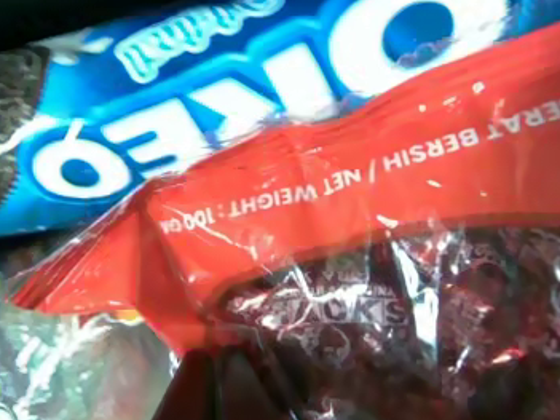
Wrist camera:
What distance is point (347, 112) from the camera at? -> ~0.086 m
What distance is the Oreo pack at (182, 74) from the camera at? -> ~0.088 m
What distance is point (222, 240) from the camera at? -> ~0.087 m
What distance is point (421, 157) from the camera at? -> ~0.082 m
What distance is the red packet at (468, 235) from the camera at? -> ~0.083 m
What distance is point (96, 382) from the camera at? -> ~0.113 m
